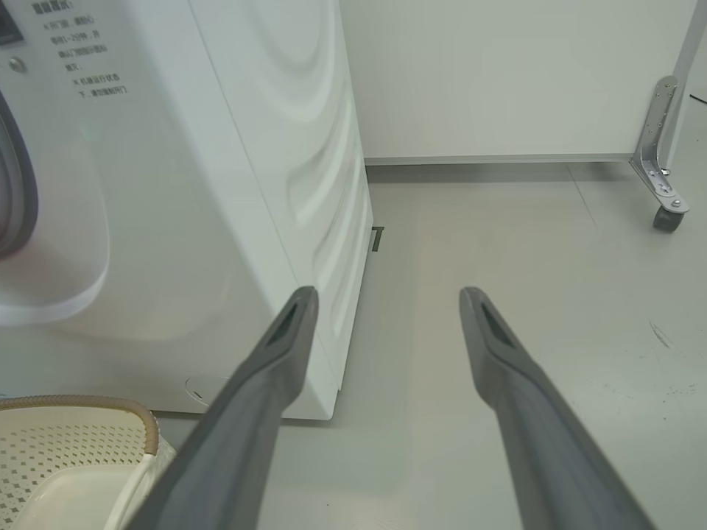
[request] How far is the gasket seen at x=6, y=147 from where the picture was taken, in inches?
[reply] 10.3in.
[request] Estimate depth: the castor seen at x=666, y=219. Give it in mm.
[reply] 640mm.
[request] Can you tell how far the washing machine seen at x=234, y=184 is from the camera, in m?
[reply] 0.267m.
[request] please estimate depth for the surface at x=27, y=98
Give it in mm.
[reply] 237mm.
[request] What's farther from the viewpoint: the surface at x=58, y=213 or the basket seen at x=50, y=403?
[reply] The basket seen at x=50, y=403.
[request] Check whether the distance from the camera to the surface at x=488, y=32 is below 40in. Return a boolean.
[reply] True
